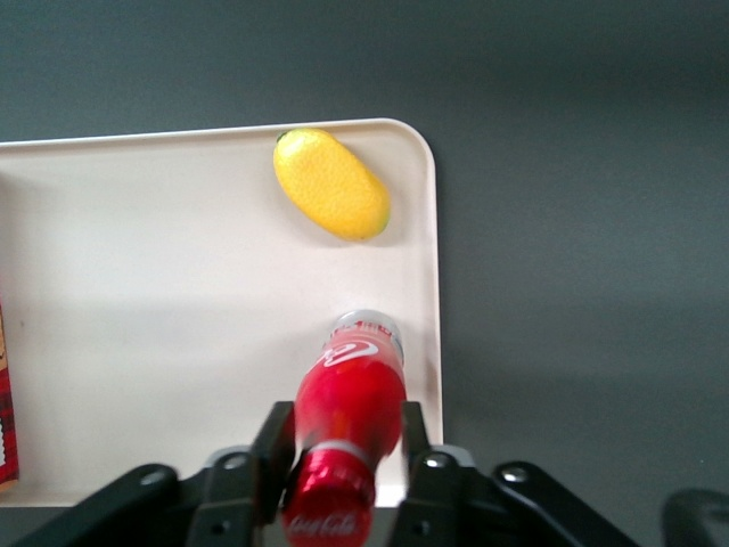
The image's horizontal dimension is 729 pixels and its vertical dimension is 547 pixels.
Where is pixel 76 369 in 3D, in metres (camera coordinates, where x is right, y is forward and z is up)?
(-0.219, 0.325, -0.072)

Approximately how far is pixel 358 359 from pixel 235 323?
160mm

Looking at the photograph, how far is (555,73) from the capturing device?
0.289 m

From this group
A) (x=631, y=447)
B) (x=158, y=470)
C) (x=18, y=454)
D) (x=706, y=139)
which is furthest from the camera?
(x=18, y=454)

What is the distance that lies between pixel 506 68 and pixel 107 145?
281 mm

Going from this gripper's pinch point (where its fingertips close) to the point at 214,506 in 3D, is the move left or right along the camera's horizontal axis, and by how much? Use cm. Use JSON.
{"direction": "left", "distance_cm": 2.2}

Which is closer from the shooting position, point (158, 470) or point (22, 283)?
point (158, 470)

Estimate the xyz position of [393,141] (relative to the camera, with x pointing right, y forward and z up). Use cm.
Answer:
(1.6, 29.7, 9.0)

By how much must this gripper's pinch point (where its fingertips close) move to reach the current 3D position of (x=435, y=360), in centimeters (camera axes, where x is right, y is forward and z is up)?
(5.6, 15.3, -0.7)

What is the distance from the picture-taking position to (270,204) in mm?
307

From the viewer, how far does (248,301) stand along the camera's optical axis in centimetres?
31.4

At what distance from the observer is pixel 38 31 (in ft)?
1.003

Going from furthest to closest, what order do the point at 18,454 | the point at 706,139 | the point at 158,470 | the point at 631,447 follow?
1. the point at 18,454
2. the point at 631,447
3. the point at 706,139
4. the point at 158,470

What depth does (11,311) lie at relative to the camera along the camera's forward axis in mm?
323

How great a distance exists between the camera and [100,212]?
314mm

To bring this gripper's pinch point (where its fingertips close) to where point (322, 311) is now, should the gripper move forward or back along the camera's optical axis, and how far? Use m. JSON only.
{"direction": "forward", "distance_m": 0.157}

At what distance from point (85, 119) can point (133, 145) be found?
0.131ft

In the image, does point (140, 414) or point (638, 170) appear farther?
point (140, 414)

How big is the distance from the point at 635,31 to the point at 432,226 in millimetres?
182

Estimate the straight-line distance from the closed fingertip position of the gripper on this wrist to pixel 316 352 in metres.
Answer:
0.161

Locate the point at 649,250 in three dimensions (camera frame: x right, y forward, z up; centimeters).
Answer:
(19.0, 29.5, 1.6)

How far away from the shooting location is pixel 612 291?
298 millimetres

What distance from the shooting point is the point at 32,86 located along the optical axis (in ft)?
1.014

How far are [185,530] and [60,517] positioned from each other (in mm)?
35

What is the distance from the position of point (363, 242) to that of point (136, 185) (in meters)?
0.168

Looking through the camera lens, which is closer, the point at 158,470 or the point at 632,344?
the point at 158,470

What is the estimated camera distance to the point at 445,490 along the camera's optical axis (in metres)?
0.095
